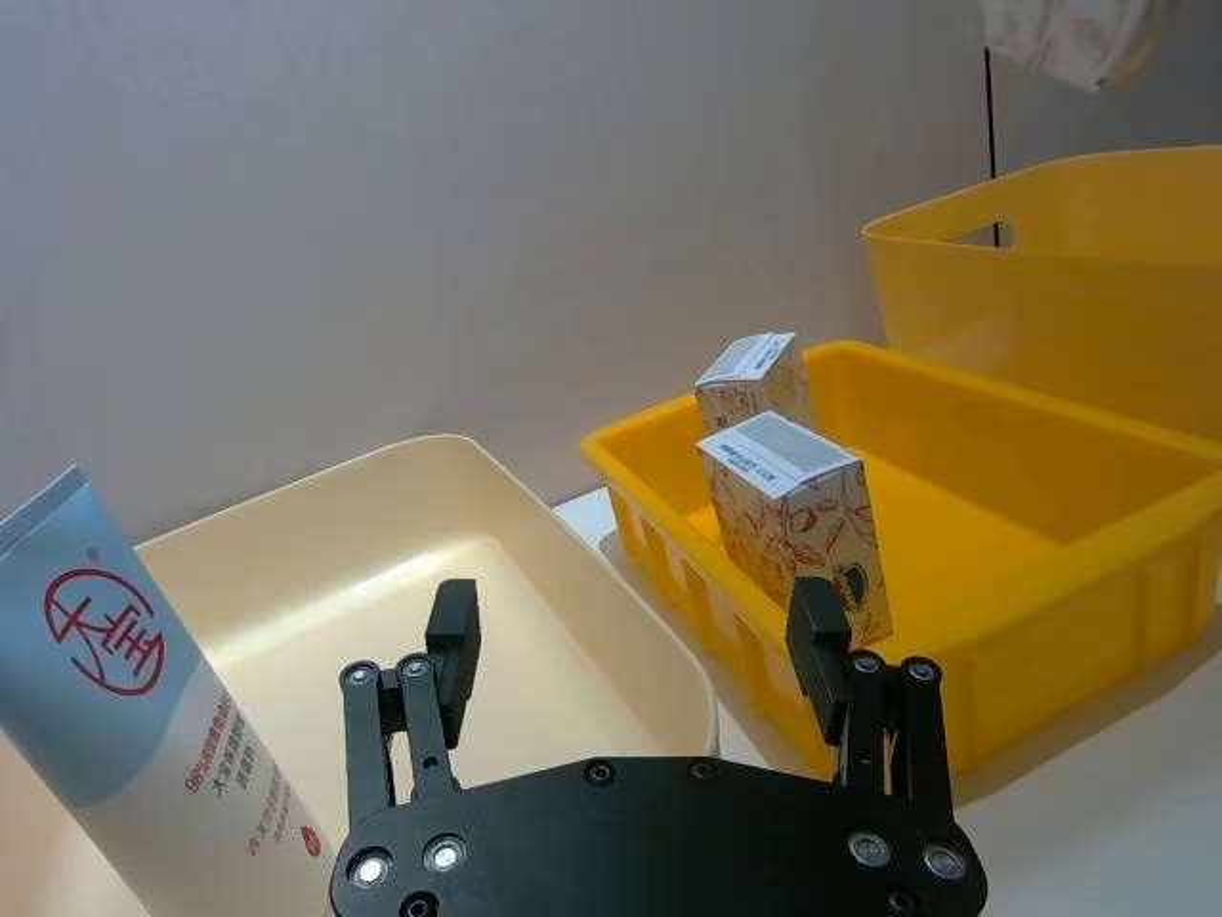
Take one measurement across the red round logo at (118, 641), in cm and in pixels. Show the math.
True size ≈ 3.8 cm
Edge pixels: (56, 579), (158, 680)
Size in the image = √((158 − 56)² + (680 − 579)²) = 144 px
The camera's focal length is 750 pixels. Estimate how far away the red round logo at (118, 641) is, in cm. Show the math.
Distance = focal length × true size / size in the image = 750 × 3.8 / 144 = 19.8 cm
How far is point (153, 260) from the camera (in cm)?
38.8
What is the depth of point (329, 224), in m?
0.41
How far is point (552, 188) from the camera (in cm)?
45.0
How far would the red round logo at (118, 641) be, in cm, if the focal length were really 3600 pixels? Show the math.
Distance = focal length × true size / size in the image = 3600 × 3.8 / 144 = 95.0 cm
